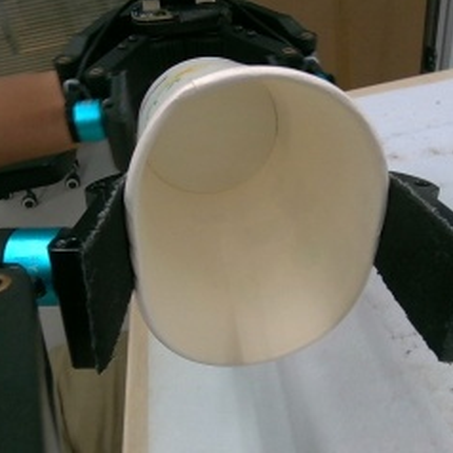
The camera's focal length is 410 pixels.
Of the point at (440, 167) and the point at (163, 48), the point at (440, 167) is lower.
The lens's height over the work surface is 7.8 inches.
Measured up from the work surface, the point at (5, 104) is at 4.4 inches.
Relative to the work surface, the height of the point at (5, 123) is 3.9 inches.
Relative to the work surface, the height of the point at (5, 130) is 3.7 inches.
